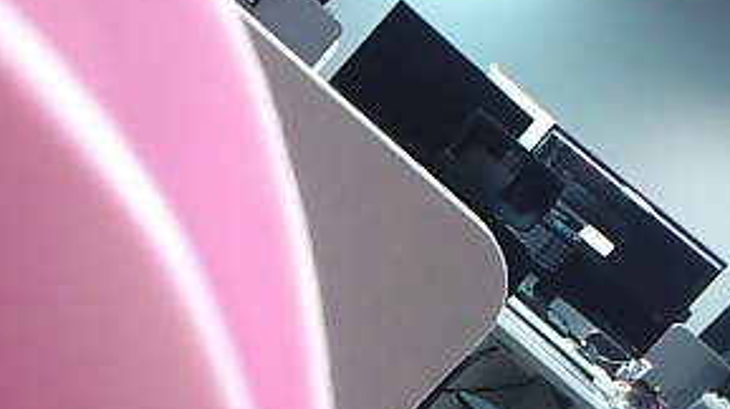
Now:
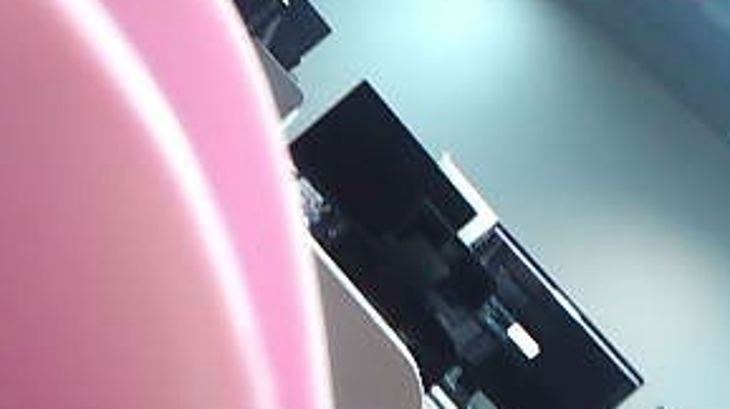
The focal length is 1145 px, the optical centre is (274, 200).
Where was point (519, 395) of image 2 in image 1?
[598, 295]
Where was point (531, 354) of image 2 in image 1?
[606, 253]
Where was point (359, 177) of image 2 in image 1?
[408, 97]
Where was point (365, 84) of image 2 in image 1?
[401, 4]
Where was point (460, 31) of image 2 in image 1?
out of view
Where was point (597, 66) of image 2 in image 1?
out of view
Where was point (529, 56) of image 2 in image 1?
out of view
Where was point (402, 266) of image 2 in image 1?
[464, 178]
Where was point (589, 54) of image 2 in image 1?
out of view
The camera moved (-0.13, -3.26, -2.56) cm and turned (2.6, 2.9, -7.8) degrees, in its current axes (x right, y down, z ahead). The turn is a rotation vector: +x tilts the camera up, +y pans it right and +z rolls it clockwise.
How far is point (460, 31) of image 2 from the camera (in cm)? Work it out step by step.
Match in image 1: out of view, so can't triangulate
Depth ≈ 540.5 cm
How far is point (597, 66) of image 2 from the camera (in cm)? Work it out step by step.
Match in image 1: out of view, so can't triangulate
Depth ≈ 525.6 cm
